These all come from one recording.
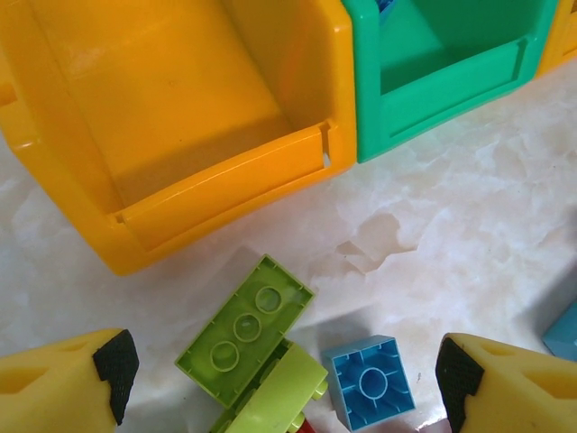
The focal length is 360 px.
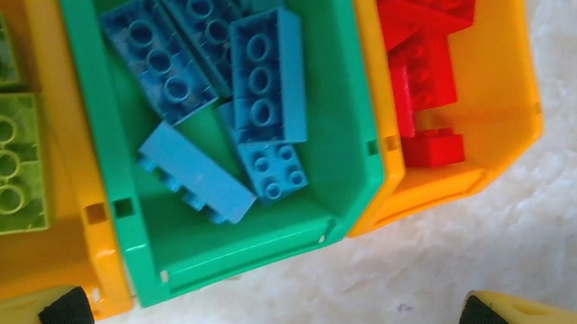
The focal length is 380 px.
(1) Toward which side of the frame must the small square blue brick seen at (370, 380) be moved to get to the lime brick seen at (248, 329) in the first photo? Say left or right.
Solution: Left.
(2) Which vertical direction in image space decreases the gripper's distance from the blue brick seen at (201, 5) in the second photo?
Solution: Up.
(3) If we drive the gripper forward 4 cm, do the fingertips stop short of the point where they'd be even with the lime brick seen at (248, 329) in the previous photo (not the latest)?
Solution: Yes.
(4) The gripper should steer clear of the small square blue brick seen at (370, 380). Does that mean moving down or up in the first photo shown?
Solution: Up.
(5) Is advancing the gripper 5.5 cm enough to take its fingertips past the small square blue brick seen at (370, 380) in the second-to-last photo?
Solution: Yes.
